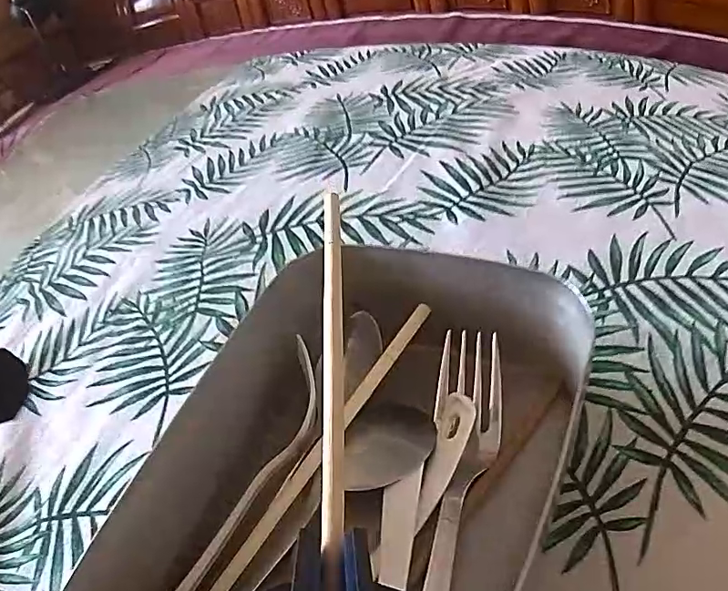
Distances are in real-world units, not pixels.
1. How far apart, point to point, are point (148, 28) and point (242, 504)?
About 1.732 m.
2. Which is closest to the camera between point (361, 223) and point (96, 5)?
Point (361, 223).
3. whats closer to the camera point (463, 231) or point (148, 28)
Point (463, 231).
